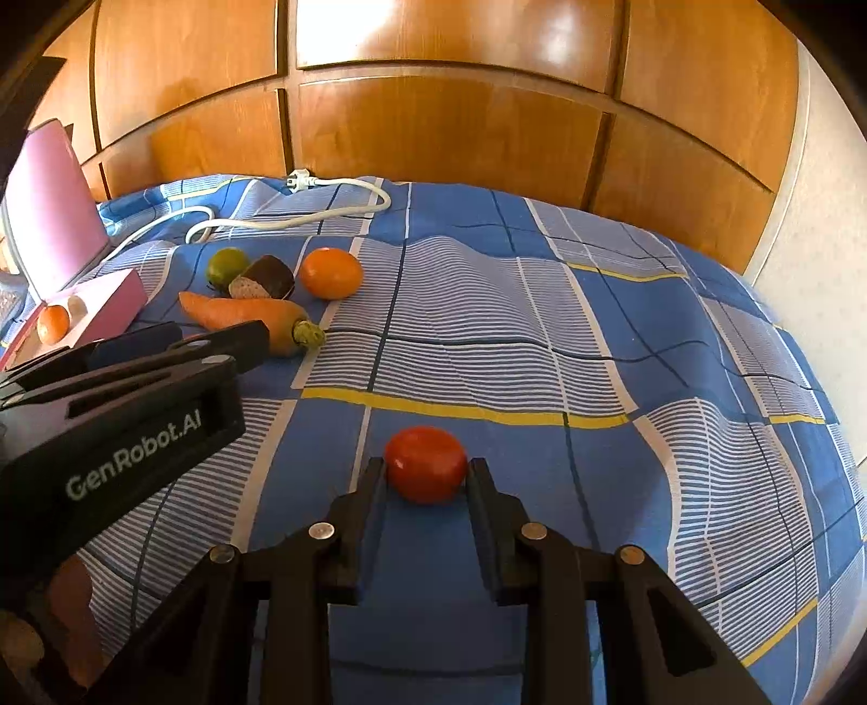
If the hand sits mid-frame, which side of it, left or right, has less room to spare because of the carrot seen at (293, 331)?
Left.
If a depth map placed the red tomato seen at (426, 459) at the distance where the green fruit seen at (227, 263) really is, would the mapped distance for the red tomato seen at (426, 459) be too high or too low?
Too high.
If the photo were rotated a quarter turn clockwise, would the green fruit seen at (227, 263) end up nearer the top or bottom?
Top.
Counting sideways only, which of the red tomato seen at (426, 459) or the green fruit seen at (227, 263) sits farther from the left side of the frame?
The red tomato.
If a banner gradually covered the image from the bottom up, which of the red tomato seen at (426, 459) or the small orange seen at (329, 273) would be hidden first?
The red tomato.
